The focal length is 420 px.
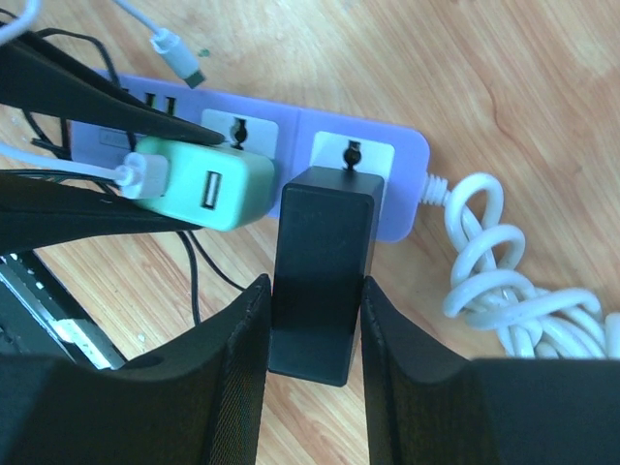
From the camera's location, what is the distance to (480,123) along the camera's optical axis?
0.187 meters

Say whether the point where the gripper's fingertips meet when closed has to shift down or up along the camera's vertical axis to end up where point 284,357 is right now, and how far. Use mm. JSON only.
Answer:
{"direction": "down", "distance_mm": 24}

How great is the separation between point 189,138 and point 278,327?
7.1 cm

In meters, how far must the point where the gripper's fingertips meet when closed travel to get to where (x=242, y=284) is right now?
0.092

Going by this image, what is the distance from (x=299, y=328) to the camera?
13.8 cm

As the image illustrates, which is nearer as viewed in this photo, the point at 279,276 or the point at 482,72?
the point at 279,276

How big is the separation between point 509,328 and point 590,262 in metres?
0.053

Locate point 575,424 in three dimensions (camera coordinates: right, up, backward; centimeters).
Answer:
(2.0, -1.4, -3.0)

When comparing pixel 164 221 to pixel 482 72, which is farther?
pixel 482 72

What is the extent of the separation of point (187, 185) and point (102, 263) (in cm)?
13.8

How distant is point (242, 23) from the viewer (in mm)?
195

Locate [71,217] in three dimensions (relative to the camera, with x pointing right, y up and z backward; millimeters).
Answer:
(-69, 4, -124)

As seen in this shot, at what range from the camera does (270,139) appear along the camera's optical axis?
6.90 inches

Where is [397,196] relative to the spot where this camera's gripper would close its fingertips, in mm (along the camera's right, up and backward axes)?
(34, 34, -22)

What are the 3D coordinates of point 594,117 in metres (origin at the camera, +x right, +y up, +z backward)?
(0.127, 0.051, -0.177)

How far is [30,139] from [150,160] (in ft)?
0.492

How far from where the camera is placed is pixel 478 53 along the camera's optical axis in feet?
0.589

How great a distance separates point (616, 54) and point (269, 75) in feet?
0.503

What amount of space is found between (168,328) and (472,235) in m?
0.178

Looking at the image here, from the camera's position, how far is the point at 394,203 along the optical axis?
0.172 metres

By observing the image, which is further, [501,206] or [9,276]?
[9,276]

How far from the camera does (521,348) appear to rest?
0.617 feet

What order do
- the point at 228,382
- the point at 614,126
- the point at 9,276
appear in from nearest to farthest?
1. the point at 228,382
2. the point at 614,126
3. the point at 9,276

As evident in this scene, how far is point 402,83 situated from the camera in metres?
0.189

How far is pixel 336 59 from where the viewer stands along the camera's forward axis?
19.2 cm

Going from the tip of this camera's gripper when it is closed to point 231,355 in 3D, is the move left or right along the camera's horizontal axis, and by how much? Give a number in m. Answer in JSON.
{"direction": "left", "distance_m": 0.018}

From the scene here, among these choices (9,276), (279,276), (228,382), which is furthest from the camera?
(9,276)
